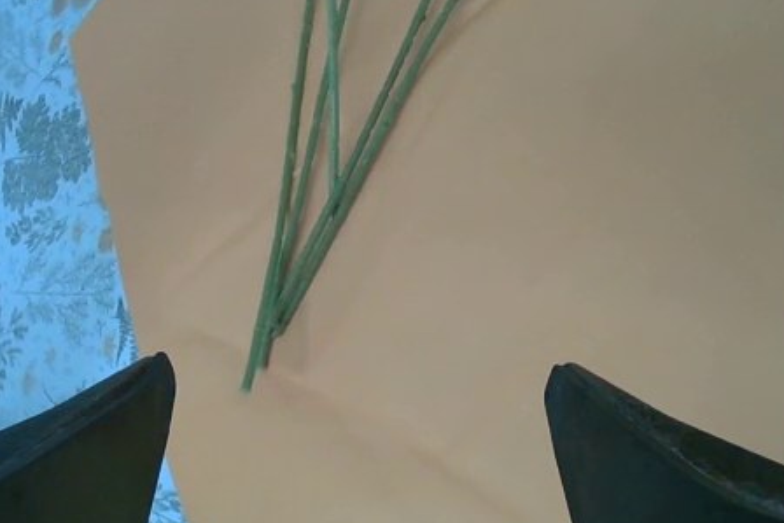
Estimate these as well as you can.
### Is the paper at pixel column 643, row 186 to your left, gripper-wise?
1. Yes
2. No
2.

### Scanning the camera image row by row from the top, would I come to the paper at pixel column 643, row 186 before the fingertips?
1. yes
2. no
1.

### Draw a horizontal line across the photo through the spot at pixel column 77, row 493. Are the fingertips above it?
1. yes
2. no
1.

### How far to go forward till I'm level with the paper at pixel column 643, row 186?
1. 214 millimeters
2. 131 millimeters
2.

